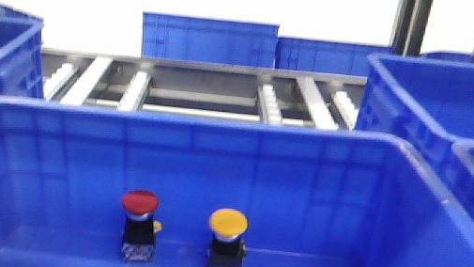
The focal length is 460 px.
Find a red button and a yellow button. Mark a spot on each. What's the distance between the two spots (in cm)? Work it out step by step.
Red button: at (136, 201), depth ~ 46.6 cm
Yellow button: at (226, 222), depth ~ 44.7 cm
Offset in the image plane ~ 9.2 cm
Depth offset = 46.6 - 44.7 = 1.9 cm
Total distance = sqrt(offset in the image plane**2 + depth offset**2) = sqrt(9.2**2 + 1.9**2) = 9.4 cm
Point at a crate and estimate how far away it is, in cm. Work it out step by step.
Position in the image: (172, 37)
Edge pixels: (142, 34), (275, 46)
Apparent size = sqrt((275 - 142)**2 + (46 - 34)**2) = 134 px
Real size ~ 36.5 cm
Depth = focal length * real size / apparent size = 460 * 36.5 / 134 = 125.3 cm
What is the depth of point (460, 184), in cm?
42.2
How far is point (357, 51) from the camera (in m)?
1.484
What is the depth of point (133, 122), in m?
0.453
